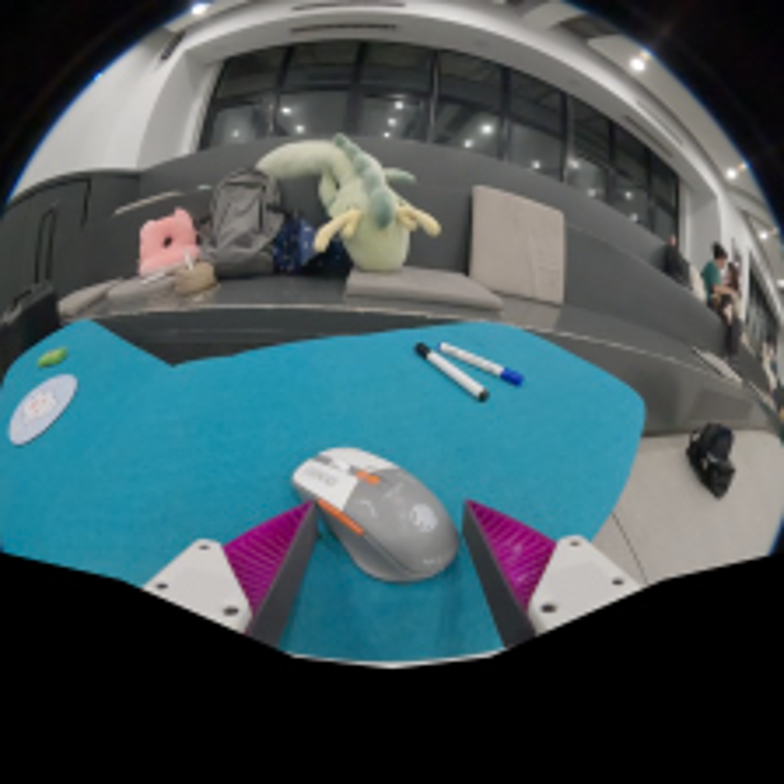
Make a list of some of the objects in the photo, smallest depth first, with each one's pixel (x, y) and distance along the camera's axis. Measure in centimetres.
- gray computer mouse: [393, 530], 15.6 cm
- black marker: [463, 379], 38.7 cm
- blue marker: [502, 372], 42.5 cm
- beige cushion: [201, 278], 77.3 cm
- green dragon plush toy: [372, 222], 81.6 cm
- gray backpack: [246, 211], 89.1 cm
- beige cushion: [411, 281], 89.5 cm
- pink plush toy: [166, 243], 91.4 cm
- dark blue bag: [292, 246], 96.6 cm
- beige cushion: [516, 246], 110.8 cm

